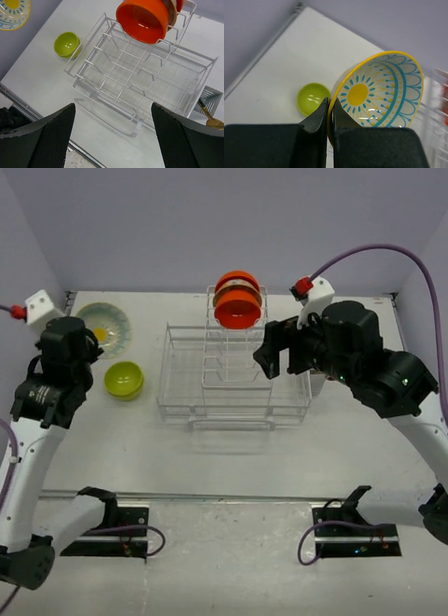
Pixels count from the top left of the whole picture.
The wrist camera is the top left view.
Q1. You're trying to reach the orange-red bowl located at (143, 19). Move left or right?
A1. Right.

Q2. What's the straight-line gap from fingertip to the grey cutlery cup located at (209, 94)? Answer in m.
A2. About 0.381 m.

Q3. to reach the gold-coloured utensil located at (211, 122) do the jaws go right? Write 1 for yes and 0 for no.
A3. 1

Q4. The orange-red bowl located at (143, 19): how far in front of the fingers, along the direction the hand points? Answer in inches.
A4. About 8.4 in.

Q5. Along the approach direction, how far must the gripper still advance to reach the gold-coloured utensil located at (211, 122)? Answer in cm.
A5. About 5.6 cm.

